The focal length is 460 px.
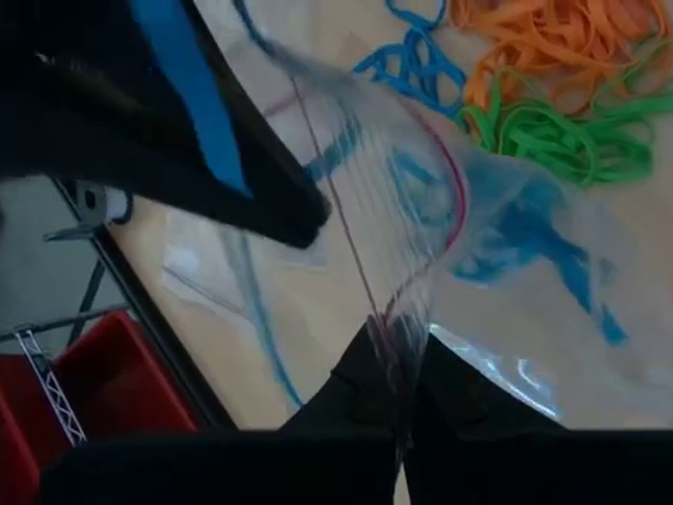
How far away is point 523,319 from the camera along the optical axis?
29.2 cm

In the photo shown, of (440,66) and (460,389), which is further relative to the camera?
(440,66)

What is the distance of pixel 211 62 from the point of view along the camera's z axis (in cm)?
9.8

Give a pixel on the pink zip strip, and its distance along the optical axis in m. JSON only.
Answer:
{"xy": [386, 337], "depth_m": 0.091}

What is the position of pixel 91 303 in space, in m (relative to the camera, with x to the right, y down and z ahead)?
(-1.198, 0.252, 2.265)

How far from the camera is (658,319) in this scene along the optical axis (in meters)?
0.246

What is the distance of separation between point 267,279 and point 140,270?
0.220 metres

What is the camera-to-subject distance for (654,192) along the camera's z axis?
0.240 m

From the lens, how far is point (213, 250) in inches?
18.78

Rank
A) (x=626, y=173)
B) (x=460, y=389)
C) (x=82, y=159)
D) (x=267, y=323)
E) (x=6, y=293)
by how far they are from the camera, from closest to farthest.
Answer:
(x=460, y=389) → (x=82, y=159) → (x=626, y=173) → (x=267, y=323) → (x=6, y=293)

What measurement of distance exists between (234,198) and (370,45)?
279mm

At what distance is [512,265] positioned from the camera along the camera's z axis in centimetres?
28.7

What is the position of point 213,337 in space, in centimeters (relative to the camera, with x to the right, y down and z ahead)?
(-13.3, 9.2, 49.8)

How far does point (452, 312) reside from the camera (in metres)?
0.322

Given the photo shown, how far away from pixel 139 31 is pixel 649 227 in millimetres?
264

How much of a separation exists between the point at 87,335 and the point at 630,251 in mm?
1475

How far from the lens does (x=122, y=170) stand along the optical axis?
96 mm

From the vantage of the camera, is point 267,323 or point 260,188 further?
point 267,323
